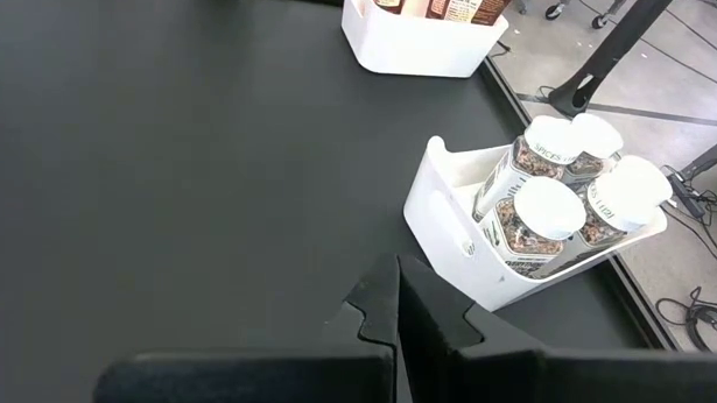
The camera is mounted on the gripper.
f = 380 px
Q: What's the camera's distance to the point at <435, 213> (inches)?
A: ~12.0 inches
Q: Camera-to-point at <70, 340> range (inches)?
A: ~8.9 inches
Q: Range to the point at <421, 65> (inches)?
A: ~19.7 inches
